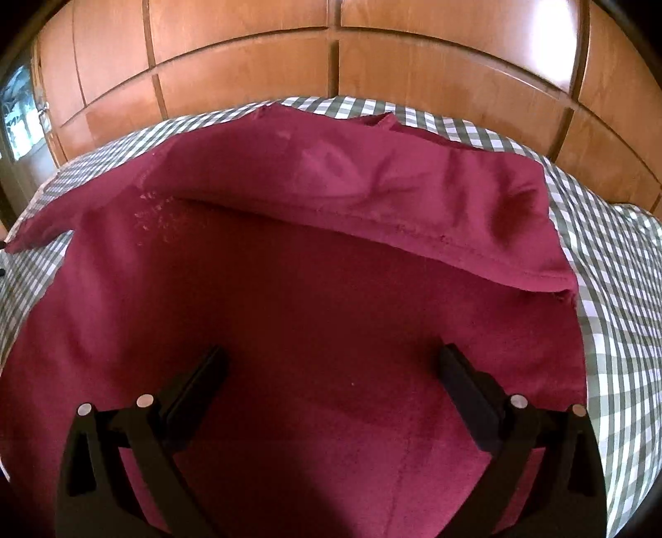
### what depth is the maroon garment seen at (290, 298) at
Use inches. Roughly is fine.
approx. 5in

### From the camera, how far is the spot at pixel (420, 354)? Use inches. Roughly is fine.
approx. 4in

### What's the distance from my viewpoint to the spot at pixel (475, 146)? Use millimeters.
approx. 252mm

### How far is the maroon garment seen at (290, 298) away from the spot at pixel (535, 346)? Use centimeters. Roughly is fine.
approx. 14cm

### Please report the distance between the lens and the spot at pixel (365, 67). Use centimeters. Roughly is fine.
approx. 29cm

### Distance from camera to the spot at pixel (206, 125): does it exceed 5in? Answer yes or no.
yes

